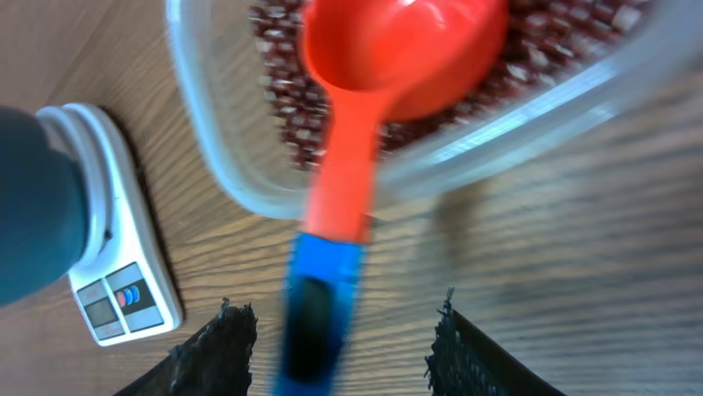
From the gripper, is the scale @ [123, 289] toward the right or left edge of the image?
=> left
The scale @ [123, 289] is staying where it is; to get the blue handle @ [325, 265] there, must it go farther from the camera or closer to it?
=> farther
If you use the scale @ [123, 289] as a reference, is the blue handle on the left or the right in the photo?
=> right
which way vertically in the image should the gripper go to back away from the blue handle, down or up?
=> down
